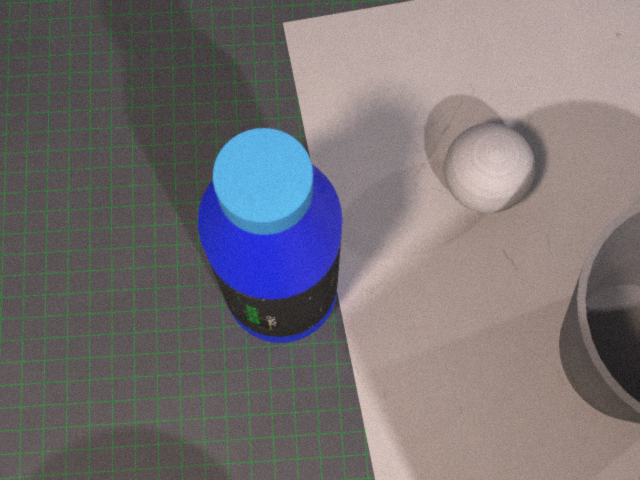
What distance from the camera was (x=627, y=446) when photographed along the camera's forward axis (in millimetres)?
411

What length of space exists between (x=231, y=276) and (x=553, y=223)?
0.587 ft

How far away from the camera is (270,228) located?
0.292 m

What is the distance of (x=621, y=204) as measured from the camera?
442 millimetres

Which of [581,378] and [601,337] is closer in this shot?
[581,378]

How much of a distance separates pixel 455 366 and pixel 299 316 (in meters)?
0.084

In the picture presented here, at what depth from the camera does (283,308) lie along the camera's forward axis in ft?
1.165

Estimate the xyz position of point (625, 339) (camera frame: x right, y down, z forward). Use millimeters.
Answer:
(133, 43, 420)

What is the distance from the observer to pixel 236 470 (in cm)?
40.9

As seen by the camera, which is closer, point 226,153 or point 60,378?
point 226,153

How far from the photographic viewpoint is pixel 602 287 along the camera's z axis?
0.423m

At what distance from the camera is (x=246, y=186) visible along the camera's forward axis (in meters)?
0.288

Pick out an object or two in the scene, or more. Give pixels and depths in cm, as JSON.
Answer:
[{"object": "ball", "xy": [489, 168], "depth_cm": 40.6}]

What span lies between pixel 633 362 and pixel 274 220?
208mm

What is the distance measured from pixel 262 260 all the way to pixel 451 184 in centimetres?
13.4

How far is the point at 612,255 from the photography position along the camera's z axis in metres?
0.386

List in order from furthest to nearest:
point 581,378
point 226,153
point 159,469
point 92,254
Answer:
point 92,254
point 159,469
point 581,378
point 226,153

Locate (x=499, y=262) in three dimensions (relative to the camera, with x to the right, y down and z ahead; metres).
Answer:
(0.081, 0.010, 0.434)
